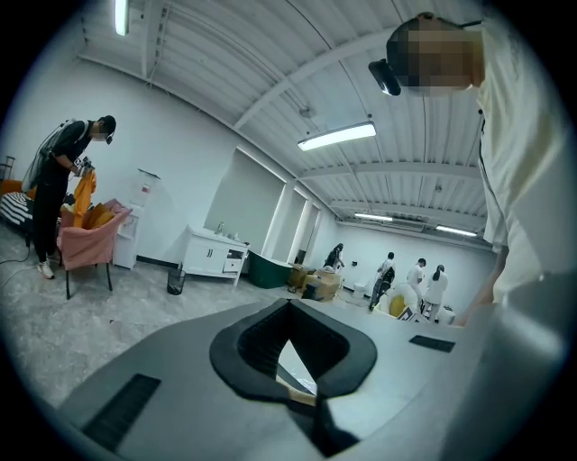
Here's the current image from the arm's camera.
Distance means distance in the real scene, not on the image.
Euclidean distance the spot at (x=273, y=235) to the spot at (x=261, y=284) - 4.2 feet
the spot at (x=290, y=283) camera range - 10.8 feet
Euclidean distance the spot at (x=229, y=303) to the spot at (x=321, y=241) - 12.5 feet
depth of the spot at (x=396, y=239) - 13.1 feet
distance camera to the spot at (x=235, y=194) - 8.6 feet
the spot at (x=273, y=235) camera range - 11.3 feet
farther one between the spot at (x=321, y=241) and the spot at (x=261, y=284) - the spot at (x=321, y=241)
